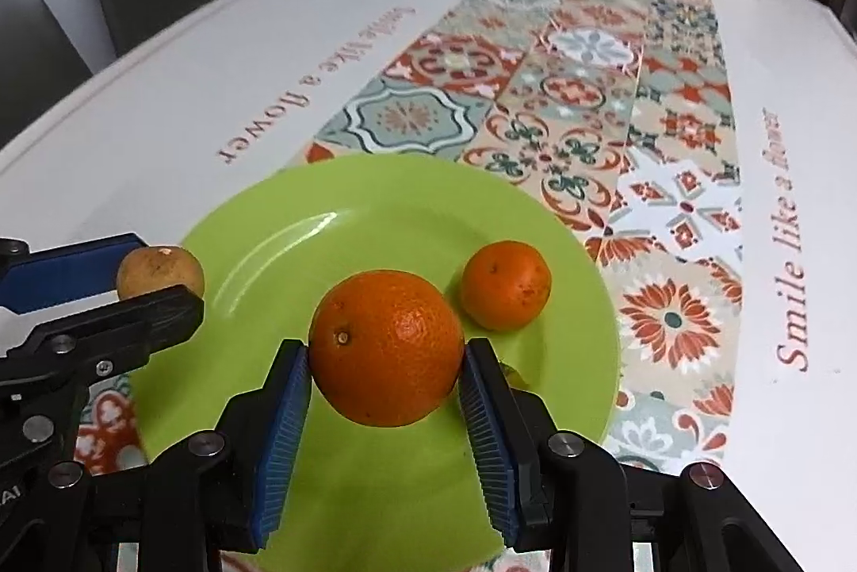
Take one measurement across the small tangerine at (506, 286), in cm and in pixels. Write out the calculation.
Real size ≈ 3.9 cm
Endpoints: (464, 266), (545, 306)
Size in pixels = sqrt((545 - 464)^2 + (306 - 266)^2) = 90 px
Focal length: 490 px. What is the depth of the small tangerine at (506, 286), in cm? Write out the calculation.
Depth = focal length * real size / size in pixels = 490 * 3.9 / 90 = 21.2 cm
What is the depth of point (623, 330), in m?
0.216
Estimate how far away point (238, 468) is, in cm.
7.5
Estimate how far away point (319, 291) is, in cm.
23.8
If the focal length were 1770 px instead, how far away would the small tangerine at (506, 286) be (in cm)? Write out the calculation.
Depth = focal length * real size / size in pixels = 1770 * 3.9 / 90 = 76.7 cm
